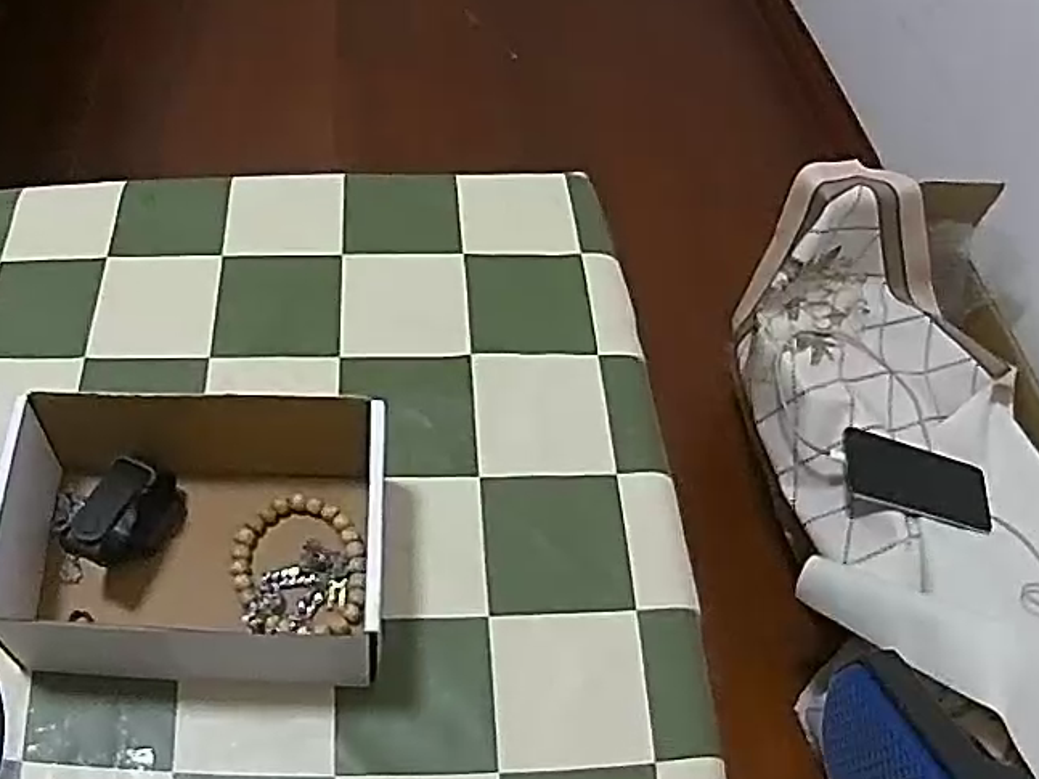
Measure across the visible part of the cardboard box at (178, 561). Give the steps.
True size ≈ 13.8 cm
Edges: (175, 681), (184, 396)
Apparent size = sqrt((184 - 175)^2 + (681 - 396)^2) = 285 px
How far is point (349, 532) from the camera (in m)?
0.499
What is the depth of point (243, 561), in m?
0.490
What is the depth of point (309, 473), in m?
0.518
